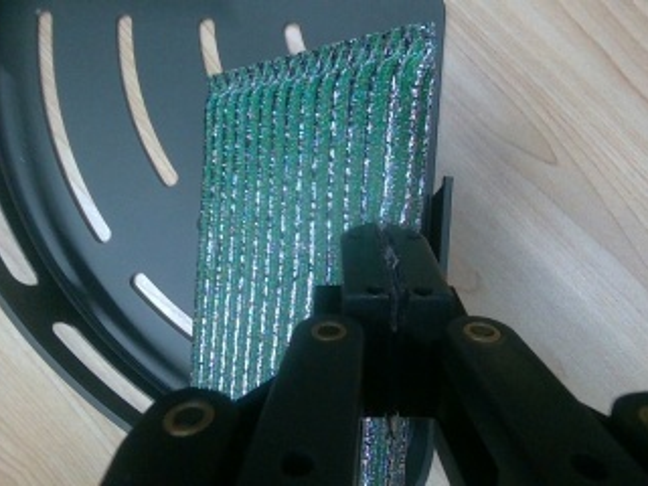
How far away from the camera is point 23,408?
0.20 m

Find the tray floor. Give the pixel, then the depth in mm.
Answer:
[37,130], 210 mm

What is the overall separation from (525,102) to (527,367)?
6.46 inches

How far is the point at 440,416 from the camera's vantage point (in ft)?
0.25

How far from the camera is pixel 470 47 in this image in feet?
0.65

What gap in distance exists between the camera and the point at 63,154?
209 millimetres

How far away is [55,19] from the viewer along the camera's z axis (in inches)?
8.38

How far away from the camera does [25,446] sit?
0.20m

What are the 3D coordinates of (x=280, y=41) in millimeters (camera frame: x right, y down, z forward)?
(-20, -94, 205)

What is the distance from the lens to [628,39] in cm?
19.2

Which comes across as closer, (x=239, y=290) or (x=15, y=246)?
(x=239, y=290)

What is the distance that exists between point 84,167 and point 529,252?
0.21m

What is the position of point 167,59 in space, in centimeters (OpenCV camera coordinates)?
(-7.4, -8.7, 20.8)

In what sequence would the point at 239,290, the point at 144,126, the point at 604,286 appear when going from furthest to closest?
1. the point at 144,126
2. the point at 604,286
3. the point at 239,290

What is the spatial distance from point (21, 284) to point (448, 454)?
18.0cm

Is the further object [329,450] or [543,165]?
[543,165]

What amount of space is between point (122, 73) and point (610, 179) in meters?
0.23

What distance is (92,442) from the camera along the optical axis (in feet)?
0.65
